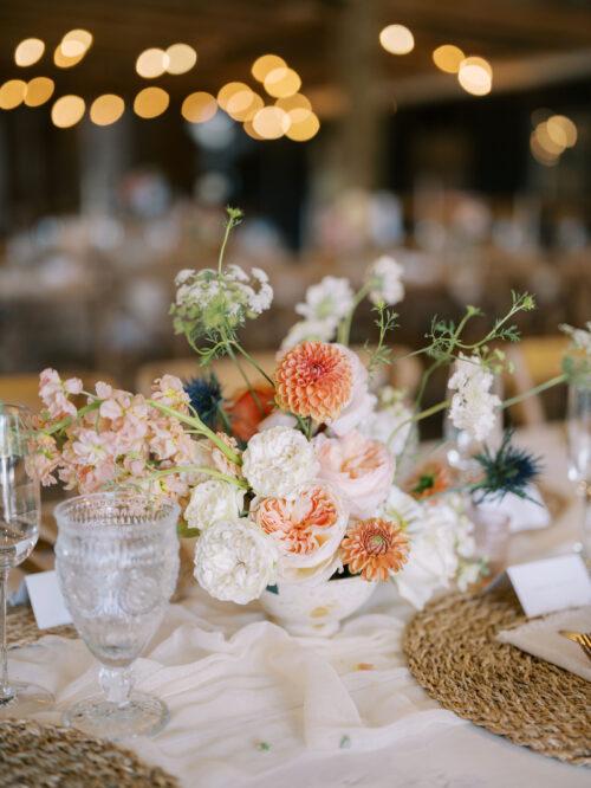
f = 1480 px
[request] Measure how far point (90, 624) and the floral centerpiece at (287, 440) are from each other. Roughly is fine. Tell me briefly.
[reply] Roughly 20 cm.
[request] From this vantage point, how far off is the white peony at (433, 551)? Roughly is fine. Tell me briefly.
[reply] Around 124 cm.
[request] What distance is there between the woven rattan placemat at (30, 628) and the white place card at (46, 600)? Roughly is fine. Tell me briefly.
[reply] About 3 cm, straight-line.
